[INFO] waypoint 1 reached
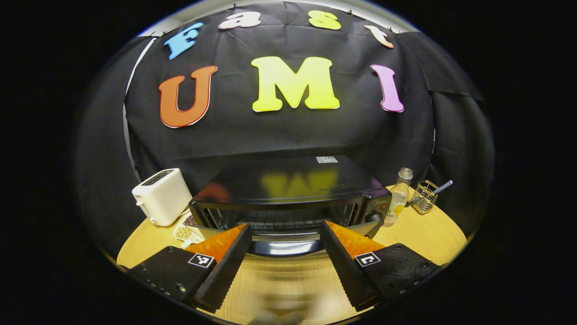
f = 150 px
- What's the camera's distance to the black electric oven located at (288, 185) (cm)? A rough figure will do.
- 23 centimetres
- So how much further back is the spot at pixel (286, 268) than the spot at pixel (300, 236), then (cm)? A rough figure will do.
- 8 centimetres
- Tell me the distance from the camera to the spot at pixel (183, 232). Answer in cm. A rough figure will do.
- 29 centimetres
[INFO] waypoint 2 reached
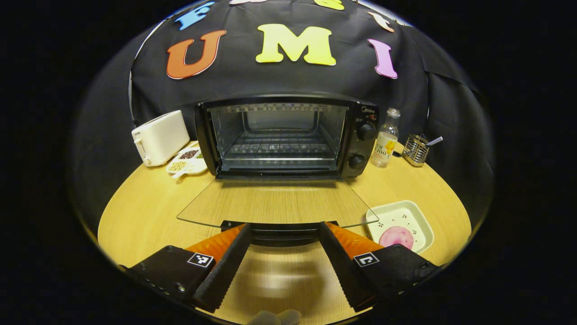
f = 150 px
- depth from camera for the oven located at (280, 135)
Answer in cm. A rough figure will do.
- 42 centimetres
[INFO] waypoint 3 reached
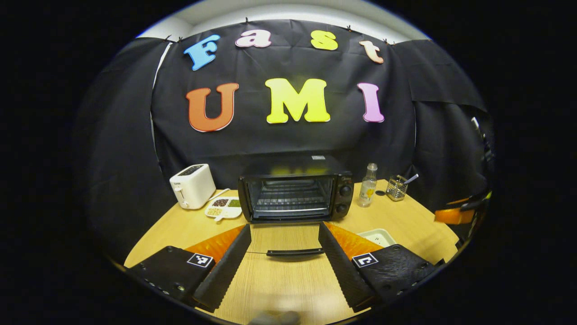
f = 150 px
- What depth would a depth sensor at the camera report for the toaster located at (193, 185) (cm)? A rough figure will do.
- 48 centimetres
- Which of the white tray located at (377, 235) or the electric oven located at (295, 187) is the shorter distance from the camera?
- The white tray
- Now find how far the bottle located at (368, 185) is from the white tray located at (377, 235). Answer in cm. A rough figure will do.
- 21 centimetres
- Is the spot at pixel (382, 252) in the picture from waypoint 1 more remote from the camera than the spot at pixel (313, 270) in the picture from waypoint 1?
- Nope
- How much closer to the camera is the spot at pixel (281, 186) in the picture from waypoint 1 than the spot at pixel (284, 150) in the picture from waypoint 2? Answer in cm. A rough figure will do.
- 11 centimetres
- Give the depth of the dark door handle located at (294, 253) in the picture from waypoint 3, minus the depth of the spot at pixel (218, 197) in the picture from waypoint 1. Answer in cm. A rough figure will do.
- 8 centimetres
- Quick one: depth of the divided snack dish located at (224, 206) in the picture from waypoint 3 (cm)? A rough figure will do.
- 50 centimetres
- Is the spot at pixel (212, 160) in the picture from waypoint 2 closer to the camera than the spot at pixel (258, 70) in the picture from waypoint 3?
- Yep
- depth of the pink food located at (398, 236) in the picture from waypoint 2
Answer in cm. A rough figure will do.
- 15 centimetres
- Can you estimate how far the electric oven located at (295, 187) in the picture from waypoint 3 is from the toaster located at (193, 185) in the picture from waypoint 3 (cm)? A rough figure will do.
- 42 centimetres
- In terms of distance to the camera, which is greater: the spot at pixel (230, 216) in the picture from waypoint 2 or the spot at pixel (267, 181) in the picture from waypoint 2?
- The spot at pixel (267, 181) in the picture from waypoint 2
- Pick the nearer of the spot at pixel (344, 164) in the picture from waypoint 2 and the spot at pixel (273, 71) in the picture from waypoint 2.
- The spot at pixel (344, 164) in the picture from waypoint 2
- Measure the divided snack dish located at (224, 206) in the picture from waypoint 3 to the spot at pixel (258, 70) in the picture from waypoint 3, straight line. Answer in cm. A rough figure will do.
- 80 centimetres
